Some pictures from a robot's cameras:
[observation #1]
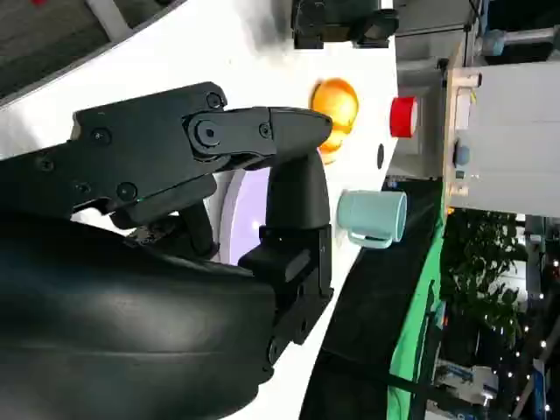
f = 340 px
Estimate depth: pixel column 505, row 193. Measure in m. Around 2.221m
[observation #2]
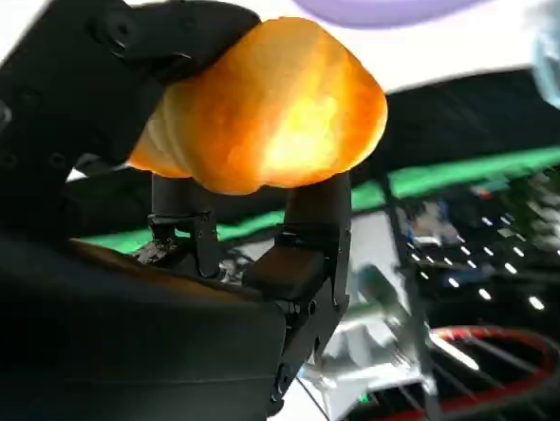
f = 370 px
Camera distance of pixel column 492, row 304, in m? Around 4.378m
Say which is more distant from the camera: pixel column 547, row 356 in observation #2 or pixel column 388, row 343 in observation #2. Pixel column 547, row 356 in observation #2
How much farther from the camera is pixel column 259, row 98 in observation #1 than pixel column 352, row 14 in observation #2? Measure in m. 0.112m
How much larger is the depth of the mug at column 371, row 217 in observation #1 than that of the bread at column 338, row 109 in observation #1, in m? Around 0.111m
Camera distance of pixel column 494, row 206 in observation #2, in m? Around 3.607m
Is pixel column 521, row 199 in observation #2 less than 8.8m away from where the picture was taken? Yes
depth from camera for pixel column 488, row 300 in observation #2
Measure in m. Around 4.384m
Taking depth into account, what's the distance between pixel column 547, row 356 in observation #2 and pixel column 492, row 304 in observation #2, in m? Around 0.844m
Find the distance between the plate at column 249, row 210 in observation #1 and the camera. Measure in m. Around 0.323m
